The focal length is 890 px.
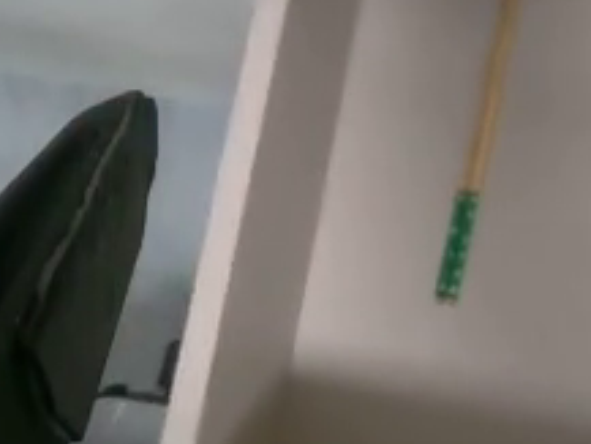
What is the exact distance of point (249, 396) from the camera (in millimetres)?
526

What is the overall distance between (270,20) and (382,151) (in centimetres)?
15.0

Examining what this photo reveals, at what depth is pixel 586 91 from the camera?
1.866 feet

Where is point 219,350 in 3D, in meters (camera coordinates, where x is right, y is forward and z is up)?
(-0.036, 0.476, -0.064)

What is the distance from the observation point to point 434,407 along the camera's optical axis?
569 millimetres

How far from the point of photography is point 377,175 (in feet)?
1.954

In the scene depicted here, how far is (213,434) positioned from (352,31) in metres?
0.274

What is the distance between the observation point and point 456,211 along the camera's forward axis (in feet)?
1.898

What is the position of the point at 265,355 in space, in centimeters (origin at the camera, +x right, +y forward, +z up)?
(-1.4, 54.0, -7.7)

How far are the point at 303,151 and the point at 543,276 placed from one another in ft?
0.566

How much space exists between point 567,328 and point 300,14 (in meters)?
0.255

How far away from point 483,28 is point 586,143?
10.6 centimetres

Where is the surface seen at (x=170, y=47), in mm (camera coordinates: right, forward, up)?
(-97, 734, 142)

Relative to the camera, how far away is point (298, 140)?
534 mm

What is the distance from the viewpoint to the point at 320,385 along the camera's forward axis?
0.589 meters

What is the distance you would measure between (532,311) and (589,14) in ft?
0.666

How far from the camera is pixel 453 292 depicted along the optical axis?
574 millimetres

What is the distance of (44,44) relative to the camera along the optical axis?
0.809 m
